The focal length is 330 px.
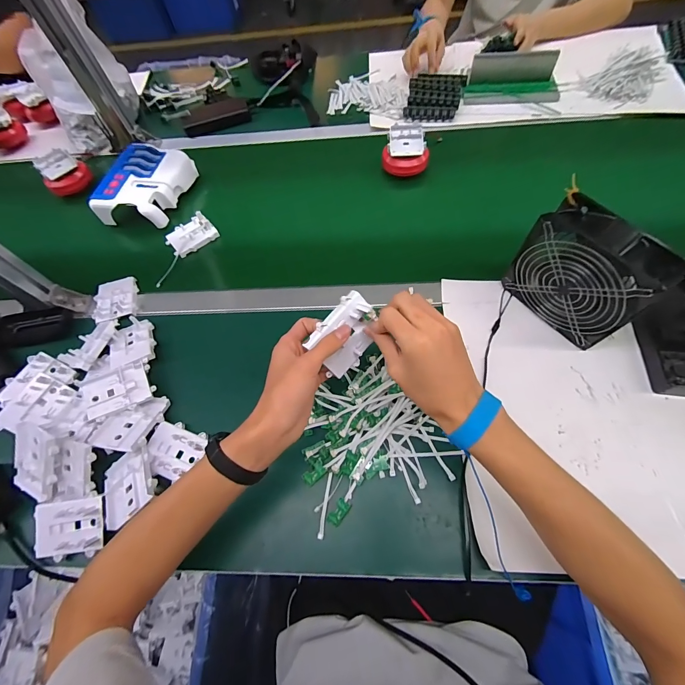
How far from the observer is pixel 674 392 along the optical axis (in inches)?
16.46

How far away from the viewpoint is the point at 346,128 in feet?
2.42

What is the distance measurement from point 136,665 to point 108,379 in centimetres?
32.4

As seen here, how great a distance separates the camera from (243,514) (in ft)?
1.60

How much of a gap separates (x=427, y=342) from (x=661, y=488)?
34.3 cm

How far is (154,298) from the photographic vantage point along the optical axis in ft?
1.90

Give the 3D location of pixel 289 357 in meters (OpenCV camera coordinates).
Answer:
(-0.055, 0.015, 0.344)

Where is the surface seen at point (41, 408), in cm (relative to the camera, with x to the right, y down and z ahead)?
(-41.4, 9.1, 46.0)

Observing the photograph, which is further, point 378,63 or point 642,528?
point 378,63

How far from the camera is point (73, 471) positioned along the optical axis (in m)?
0.41

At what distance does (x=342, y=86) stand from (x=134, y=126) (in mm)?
478

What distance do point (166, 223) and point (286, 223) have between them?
0.22 metres

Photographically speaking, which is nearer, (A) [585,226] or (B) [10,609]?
(A) [585,226]

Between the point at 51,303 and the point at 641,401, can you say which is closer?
the point at 641,401

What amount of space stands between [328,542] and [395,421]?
159mm

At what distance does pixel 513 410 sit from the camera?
0.43 m

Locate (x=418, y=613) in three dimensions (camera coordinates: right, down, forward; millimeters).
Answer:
(104, 368, 454)

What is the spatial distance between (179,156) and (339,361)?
22.78 inches

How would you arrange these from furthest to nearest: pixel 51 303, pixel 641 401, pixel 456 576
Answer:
1. pixel 51 303
2. pixel 641 401
3. pixel 456 576

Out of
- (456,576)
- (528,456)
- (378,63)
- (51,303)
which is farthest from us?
(378,63)

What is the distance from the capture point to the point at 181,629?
1.869 ft

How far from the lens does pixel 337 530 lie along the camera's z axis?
386 millimetres

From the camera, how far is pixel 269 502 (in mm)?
512
